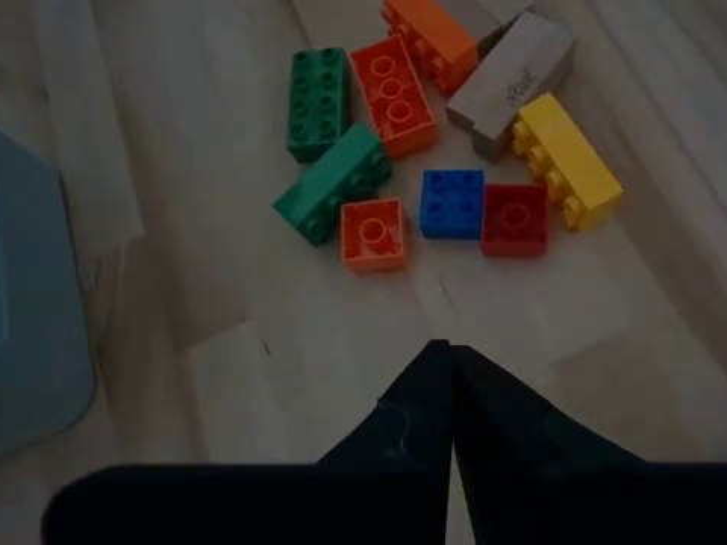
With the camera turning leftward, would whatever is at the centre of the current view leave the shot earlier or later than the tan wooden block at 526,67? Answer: later
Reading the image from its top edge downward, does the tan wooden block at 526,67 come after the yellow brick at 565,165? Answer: no
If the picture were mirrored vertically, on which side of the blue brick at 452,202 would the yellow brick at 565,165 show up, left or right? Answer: right
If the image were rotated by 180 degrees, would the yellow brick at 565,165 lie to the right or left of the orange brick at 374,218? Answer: left
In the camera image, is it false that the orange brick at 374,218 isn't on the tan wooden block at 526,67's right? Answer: no
